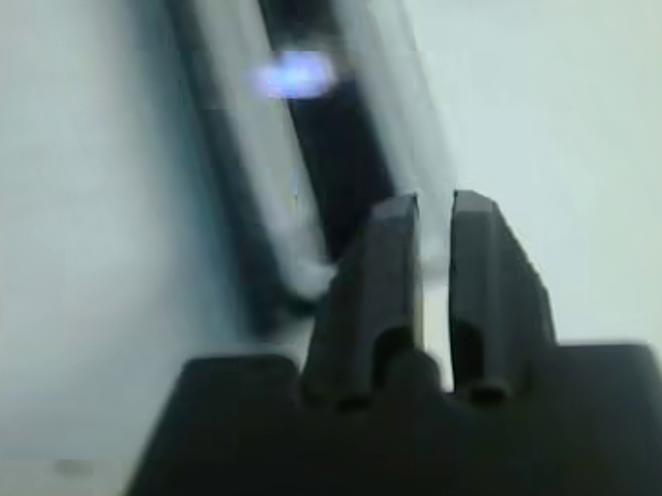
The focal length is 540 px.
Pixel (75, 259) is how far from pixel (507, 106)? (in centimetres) 13.5 centimetres
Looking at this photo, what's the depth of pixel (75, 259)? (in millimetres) 100 millimetres
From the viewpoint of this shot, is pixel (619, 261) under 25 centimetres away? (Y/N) Y
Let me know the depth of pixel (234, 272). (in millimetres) 113 millimetres
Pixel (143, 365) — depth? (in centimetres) 10.1 centimetres
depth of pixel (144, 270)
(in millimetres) 105 millimetres
